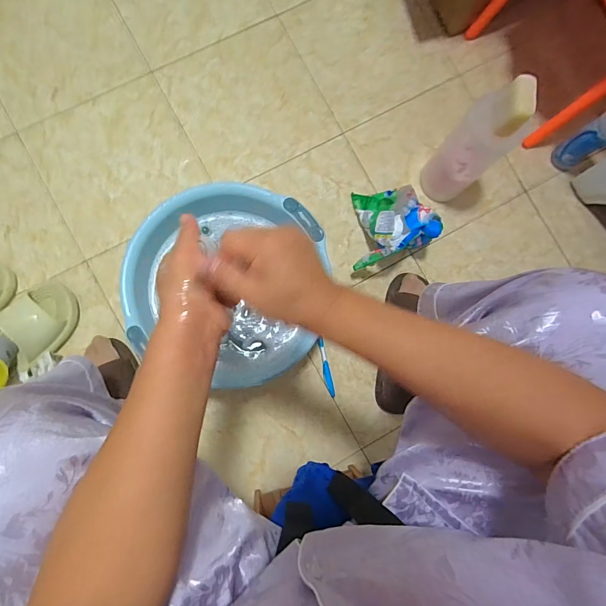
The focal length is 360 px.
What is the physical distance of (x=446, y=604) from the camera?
19.6 cm

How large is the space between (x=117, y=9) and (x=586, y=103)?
38.54 inches

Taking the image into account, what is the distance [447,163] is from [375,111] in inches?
9.23

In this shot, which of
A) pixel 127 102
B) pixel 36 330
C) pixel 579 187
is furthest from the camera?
pixel 579 187

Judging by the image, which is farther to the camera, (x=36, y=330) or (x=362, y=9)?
(x=362, y=9)

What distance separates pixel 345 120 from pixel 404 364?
730mm

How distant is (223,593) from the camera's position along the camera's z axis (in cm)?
30.0

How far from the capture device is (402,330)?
0.918 ft

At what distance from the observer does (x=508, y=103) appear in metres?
0.610

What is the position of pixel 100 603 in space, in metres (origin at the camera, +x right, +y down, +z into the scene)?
(-0.127, 0.190, 0.205)

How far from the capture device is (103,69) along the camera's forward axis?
82.4 centimetres

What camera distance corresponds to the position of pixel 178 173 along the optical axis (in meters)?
0.804

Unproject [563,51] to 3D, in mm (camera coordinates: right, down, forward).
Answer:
(612, -580, 944)

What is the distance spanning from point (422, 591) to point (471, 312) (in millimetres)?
280

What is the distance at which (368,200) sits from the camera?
31.41 inches

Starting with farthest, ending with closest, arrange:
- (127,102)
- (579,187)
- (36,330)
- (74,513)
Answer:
(579,187) > (127,102) > (36,330) > (74,513)

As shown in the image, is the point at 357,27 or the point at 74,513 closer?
the point at 74,513

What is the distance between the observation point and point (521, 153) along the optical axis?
36.19 inches

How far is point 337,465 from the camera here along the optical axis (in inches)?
29.02

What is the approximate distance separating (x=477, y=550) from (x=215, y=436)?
58.3 cm

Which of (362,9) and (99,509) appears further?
(362,9)

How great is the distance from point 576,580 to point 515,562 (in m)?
0.035

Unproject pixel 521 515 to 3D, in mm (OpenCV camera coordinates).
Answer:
(190, 188, 305)
